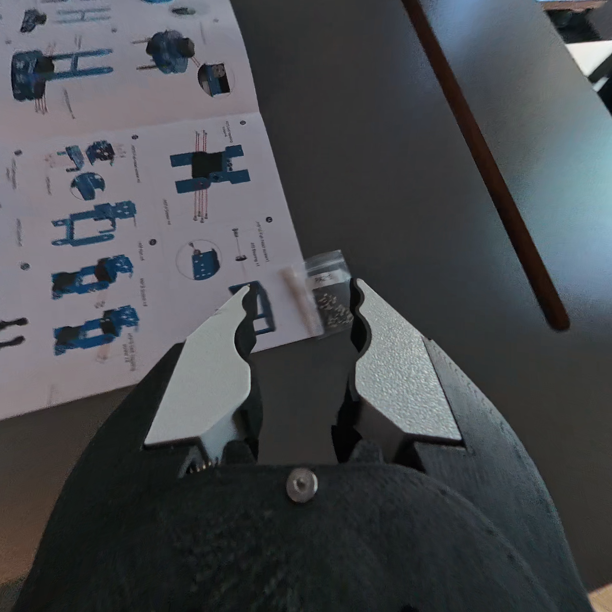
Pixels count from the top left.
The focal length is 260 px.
depth reading for the spot at (481, 184) - 234 mm
camera-nearest of the spot at (72, 122) and the spot at (286, 2) - the spot at (72, 122)
real distance the spot at (11, 391) to the spot at (286, 2) - 426 mm
d(the spot at (357, 402), the spot at (72, 122)) - 302 mm
depth of the spot at (357, 402) - 71 mm
depth at the spot at (11, 391) - 159 mm
